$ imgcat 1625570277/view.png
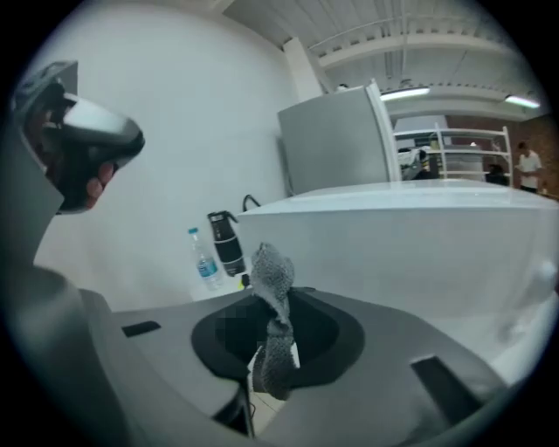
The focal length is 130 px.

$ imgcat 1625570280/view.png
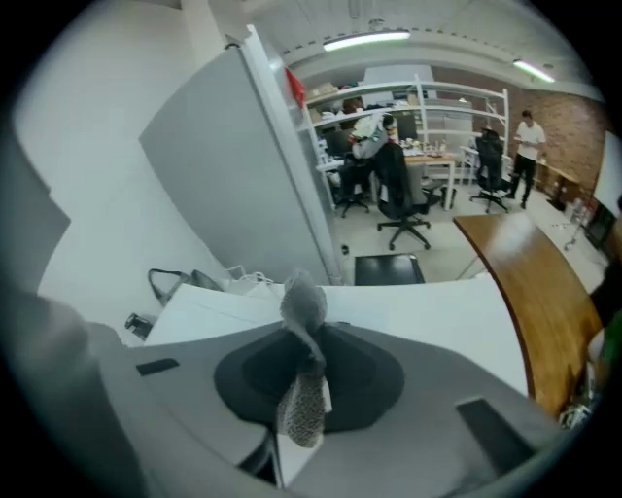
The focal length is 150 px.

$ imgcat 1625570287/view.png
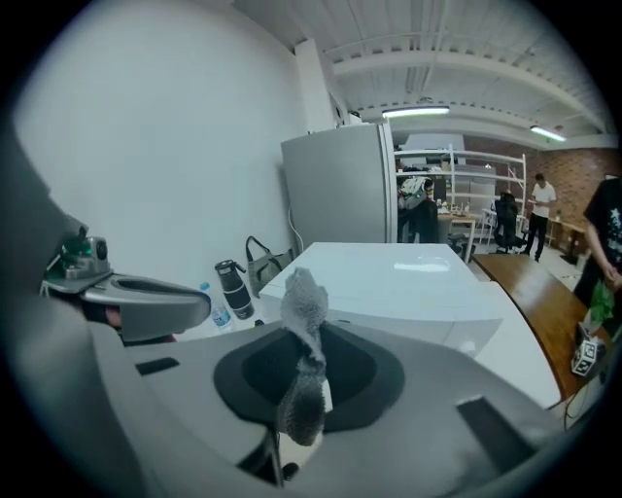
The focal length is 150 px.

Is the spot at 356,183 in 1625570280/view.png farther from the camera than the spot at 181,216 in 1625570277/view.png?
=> yes
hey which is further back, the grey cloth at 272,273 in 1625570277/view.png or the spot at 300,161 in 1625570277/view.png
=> spot at 300,161 in 1625570277/view.png
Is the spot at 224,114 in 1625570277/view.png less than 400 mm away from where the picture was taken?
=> no
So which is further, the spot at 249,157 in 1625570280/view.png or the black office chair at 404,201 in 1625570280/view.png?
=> black office chair at 404,201 in 1625570280/view.png
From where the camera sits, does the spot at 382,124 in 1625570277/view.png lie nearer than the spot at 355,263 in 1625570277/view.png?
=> no
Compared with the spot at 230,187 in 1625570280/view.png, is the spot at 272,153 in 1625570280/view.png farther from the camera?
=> no
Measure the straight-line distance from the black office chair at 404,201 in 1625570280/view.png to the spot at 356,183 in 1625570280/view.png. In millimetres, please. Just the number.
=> 806
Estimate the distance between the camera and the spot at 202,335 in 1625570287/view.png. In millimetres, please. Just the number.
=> 423
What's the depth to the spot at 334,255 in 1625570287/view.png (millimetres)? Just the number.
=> 417
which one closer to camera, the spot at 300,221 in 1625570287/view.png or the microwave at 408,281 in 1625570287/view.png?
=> microwave at 408,281 in 1625570287/view.png
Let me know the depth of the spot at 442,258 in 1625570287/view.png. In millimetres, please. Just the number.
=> 296
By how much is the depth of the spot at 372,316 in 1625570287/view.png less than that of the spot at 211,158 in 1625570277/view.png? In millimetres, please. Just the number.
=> 282
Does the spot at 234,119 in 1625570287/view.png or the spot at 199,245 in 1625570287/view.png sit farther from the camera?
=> spot at 234,119 in 1625570287/view.png
